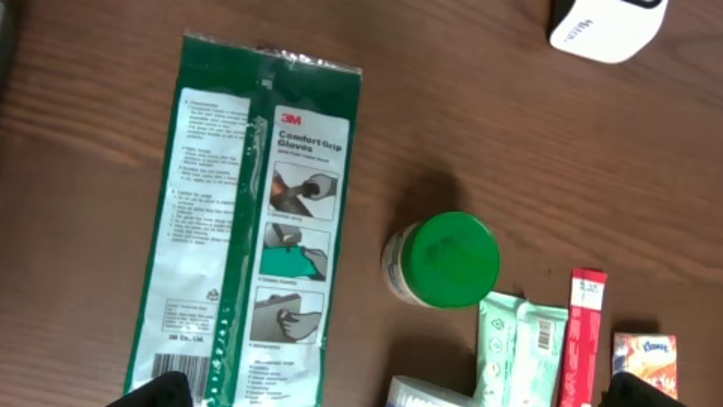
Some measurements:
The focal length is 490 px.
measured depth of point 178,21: 16.0 inches
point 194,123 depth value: 15.2 inches
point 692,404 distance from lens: 17.2 inches
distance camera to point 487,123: 17.5 inches
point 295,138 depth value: 15.6 inches
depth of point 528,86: 18.1 inches
